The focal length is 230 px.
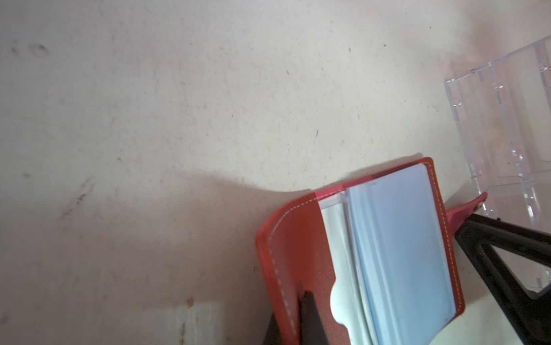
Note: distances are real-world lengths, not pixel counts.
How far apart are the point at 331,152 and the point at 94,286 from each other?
0.335 feet

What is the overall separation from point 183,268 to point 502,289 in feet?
0.633

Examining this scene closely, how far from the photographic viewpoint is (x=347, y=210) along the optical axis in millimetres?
112

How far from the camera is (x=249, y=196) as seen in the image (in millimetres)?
93

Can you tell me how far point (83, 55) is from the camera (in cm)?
7.7

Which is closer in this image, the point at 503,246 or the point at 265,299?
the point at 265,299

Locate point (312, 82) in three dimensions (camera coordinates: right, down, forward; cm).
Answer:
(1.9, -4.2, 11.3)

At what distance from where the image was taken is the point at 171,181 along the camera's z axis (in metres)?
0.082

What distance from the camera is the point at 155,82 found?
84 millimetres

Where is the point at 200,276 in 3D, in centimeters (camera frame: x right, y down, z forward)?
(-2.7, 3.6, 8.3)

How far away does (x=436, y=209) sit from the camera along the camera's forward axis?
0.466 ft

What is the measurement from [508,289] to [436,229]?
5.6cm

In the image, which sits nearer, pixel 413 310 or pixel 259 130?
pixel 259 130

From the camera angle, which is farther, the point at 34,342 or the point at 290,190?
the point at 290,190

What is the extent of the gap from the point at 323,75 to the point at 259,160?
5.7cm

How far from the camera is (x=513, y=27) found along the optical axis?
0.272 m

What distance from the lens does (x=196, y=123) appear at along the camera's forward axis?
0.288 ft
